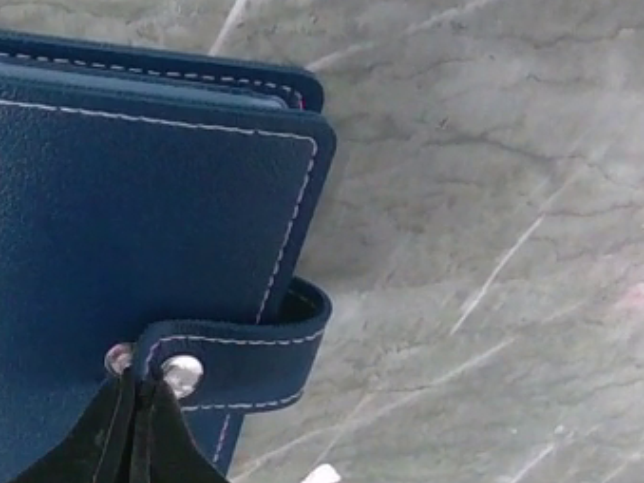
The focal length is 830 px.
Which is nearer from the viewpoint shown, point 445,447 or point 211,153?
point 211,153

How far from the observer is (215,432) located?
0.156 metres

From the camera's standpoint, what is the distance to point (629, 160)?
17.2cm

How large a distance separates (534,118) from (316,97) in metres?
0.044

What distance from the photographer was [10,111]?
11.7 centimetres

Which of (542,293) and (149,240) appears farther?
(542,293)

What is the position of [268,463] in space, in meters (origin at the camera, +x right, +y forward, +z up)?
(-0.013, 0.195, -0.053)

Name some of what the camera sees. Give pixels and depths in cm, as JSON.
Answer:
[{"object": "closed card holder", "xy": [73, 255], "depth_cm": 13.2}]

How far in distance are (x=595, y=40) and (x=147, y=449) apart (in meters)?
0.107

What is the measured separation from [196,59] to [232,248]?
3.1 cm

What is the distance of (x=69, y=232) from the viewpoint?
129 millimetres

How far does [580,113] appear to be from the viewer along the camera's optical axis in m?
0.164

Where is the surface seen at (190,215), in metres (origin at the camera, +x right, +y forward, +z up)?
(-0.021, 0.131, 0.004)

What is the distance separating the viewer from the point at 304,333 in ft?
0.477

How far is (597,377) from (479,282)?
1.82 inches

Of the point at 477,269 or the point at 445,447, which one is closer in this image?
the point at 477,269

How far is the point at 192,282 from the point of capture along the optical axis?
13.8cm

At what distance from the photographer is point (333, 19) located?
141mm
